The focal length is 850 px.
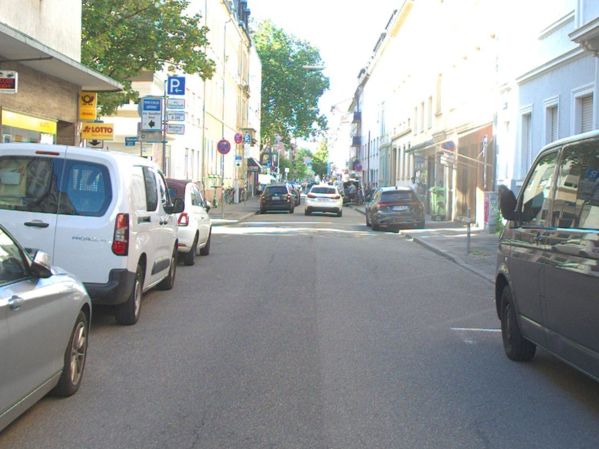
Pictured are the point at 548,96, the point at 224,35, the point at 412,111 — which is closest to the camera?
the point at 548,96

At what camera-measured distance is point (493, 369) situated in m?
7.30

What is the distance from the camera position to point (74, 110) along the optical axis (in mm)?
21212

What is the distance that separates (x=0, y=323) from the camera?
442 cm

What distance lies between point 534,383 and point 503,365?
0.65 meters

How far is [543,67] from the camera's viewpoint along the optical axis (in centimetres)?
2113

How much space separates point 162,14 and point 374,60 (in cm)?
4821

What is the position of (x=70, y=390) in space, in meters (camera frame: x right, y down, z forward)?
(-1.63, 1.13, 6.20)

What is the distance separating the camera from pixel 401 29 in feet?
186

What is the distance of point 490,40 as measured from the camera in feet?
92.9

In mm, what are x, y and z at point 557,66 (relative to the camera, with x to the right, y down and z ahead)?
(6241, -3645, 20279)

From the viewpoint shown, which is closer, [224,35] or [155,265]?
[155,265]

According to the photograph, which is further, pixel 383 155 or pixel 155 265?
pixel 383 155

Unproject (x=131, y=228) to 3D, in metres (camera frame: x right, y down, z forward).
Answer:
(-1.71, 0.03, 8.80)

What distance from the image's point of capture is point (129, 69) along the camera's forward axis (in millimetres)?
31033

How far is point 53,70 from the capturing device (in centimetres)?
1833

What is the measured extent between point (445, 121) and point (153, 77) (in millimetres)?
12598

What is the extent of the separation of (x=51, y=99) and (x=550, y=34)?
1207cm

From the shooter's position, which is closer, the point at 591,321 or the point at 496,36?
the point at 591,321

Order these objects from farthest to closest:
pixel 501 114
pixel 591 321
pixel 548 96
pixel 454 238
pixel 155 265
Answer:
pixel 501 114
pixel 454 238
pixel 548 96
pixel 155 265
pixel 591 321

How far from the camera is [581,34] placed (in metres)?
16.0

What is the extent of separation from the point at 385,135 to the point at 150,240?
5670cm

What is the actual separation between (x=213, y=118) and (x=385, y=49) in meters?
24.1
